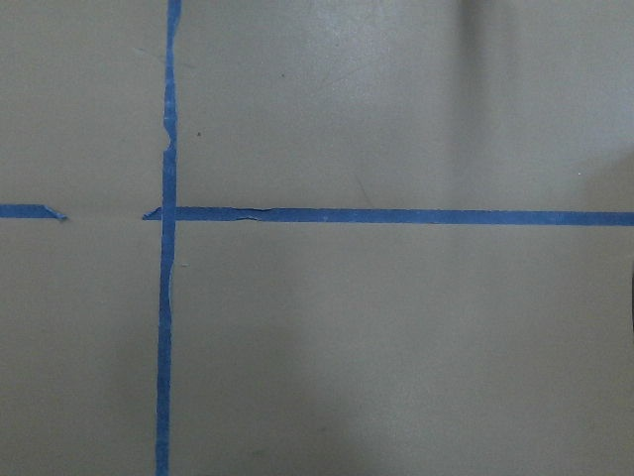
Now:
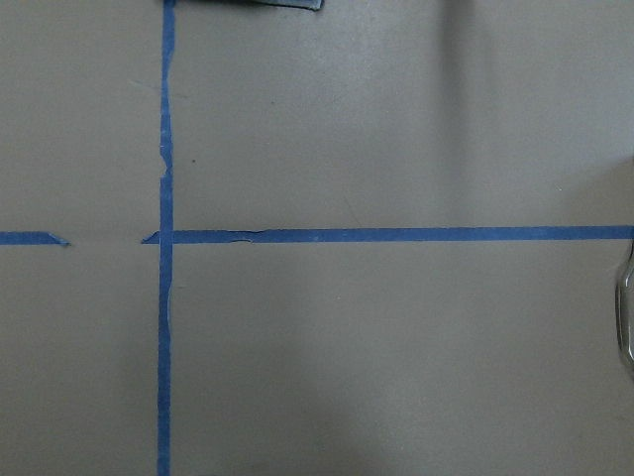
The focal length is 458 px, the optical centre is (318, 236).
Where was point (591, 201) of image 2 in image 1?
[611, 187]
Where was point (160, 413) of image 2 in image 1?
[160, 395]
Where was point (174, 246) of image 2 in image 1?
[177, 223]
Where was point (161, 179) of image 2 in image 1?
[165, 153]
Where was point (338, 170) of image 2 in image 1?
[350, 147]
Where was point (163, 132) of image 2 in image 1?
[168, 103]
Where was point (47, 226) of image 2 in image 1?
[43, 199]
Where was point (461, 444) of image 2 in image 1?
[469, 434]
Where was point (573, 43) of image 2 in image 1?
[597, 21]
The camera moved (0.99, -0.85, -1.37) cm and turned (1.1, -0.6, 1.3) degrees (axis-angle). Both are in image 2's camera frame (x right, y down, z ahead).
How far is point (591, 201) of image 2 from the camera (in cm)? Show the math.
Same point in image 1: (611, 187)
Lens distortion: small
Corrected for the turn = (611, 187) rotated by (-1.1, 0.6, -1.3) degrees = (616, 189)
Parallax in x = 616 − 591 = 25 px
Pixels from centre = 616 − 318 = 298 px
Depth = (focal length × move right − pixels from centre × move ahead) ÷ parallax = (458 × 0.99 − 298 × (-1.37)) ÷ 25 = (453.42 − (-408.26)) ÷ 25 = 861.68 ÷ 25 = 34.5 cm
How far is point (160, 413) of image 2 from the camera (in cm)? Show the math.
Same point in image 1: (160, 395)
Lens distortion: small
Corrected for the turn = (160, 395) rotated by (-1.1, 0.6, -1.3) degrees = (168, 408)
Parallax in x = 168 − 160 = 8 px, too small to triangulate
Depth by eye ≈ 34.2 cm
